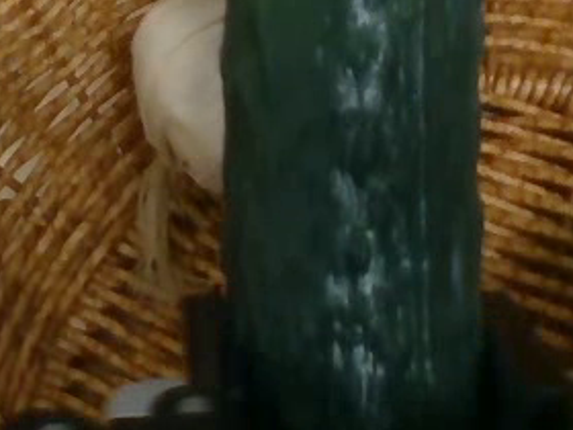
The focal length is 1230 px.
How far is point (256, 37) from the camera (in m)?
0.17
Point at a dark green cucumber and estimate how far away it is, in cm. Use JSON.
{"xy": [361, 140], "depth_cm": 15.9}
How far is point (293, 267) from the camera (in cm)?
16.4
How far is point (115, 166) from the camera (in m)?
0.25
